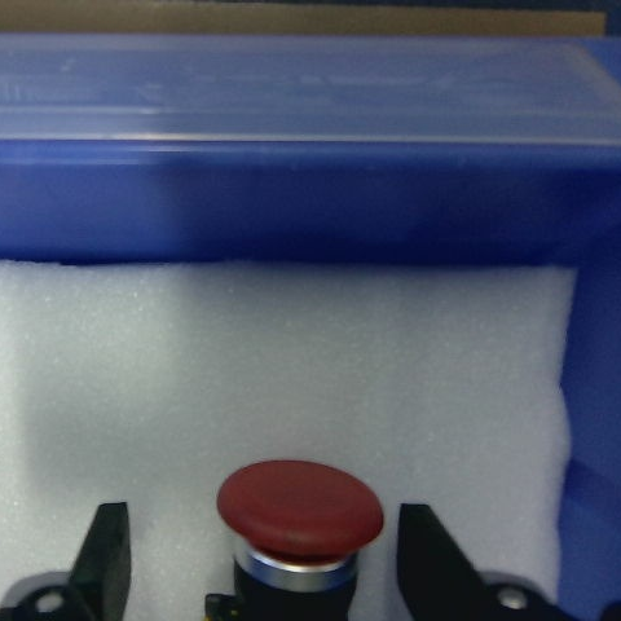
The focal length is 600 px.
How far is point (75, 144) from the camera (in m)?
0.116
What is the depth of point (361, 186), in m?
0.125
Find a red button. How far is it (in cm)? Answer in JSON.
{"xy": [303, 511], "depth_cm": 13.1}
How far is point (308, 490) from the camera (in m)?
0.139
